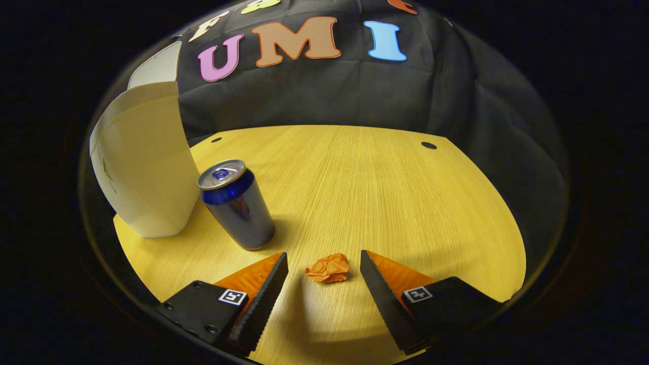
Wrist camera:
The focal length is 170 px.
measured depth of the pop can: 135 millimetres
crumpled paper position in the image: [327, 268]
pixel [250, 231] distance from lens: 162 millimetres
